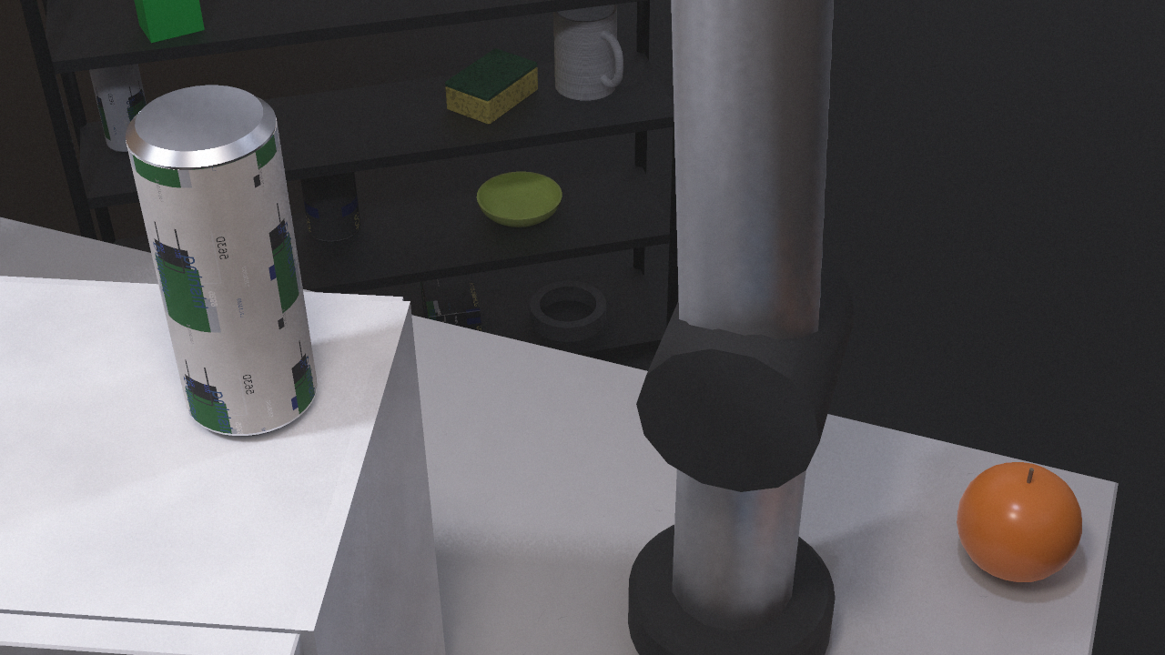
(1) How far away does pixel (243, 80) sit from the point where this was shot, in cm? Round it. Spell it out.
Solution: Two hundred sixty-one centimetres
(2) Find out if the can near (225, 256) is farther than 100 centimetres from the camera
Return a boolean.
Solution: False
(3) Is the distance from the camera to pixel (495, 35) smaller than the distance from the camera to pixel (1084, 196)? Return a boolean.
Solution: False
